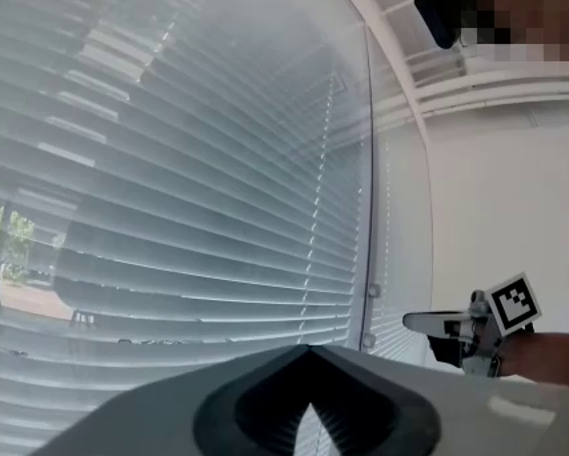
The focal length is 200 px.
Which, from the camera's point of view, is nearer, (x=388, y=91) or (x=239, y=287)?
(x=239, y=287)

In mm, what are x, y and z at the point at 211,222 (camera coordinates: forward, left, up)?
(209, 77, 7)

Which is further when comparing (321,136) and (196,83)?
(321,136)

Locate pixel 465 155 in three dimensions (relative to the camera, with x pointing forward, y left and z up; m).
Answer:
(1.266, -1.499, 0.651)

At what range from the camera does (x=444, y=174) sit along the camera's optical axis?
133.7 centimetres

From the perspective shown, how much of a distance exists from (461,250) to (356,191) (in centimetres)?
126.7

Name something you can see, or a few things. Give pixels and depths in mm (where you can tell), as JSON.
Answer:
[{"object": "slats", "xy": [145, 198], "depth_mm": 167}, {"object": "white wall", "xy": [519, 210]}]

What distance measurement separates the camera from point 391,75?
33.05 inches

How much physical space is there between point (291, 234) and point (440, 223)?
4.859 feet

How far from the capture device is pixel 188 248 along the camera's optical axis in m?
0.190

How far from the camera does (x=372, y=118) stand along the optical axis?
55.9 cm

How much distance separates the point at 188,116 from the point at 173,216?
0.360ft

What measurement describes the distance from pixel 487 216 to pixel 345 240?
1487 millimetres

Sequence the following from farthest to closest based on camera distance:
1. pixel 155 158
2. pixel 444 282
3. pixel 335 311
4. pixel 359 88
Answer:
pixel 444 282 → pixel 359 88 → pixel 335 311 → pixel 155 158

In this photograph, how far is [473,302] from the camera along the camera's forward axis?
210 mm

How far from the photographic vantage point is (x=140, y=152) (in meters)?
0.165

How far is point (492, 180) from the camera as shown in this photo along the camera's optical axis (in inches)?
42.46

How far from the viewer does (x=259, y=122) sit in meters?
0.266
